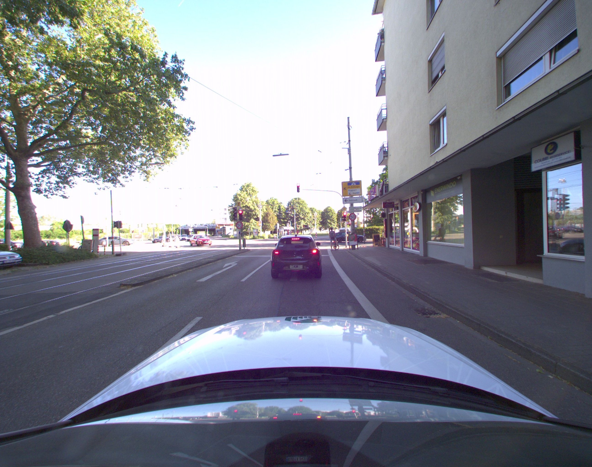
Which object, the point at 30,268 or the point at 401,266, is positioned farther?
the point at 30,268

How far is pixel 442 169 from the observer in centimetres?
707

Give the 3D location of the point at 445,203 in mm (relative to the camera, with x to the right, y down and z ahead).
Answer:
(6510, -1270, 9930)

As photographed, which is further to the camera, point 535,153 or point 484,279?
point 484,279

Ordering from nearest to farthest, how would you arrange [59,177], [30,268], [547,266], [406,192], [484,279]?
[547,266] → [484,279] → [406,192] → [30,268] → [59,177]

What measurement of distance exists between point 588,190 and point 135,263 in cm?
1653

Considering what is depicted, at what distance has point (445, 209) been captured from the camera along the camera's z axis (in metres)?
9.97

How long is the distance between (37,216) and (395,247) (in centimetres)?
2413

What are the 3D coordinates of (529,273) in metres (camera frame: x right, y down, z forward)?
(5.75, 1.02, 5.56)

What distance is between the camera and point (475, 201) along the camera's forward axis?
23.0 ft

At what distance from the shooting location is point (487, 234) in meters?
7.00

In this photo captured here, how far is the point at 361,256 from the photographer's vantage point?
12114mm

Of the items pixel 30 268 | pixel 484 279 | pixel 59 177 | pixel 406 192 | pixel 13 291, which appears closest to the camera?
pixel 484 279

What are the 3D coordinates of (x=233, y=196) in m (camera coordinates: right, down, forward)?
(-17.50, -9.23, 57.81)

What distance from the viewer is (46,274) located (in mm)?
9208

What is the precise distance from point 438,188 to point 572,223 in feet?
16.9

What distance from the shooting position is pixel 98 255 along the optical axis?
17536 mm

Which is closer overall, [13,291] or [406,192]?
[13,291]

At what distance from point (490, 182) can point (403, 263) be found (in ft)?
12.5

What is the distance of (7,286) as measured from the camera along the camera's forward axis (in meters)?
7.05

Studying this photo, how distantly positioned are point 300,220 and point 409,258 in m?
67.0

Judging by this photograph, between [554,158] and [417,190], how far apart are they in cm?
630

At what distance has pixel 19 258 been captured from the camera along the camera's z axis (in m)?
11.9
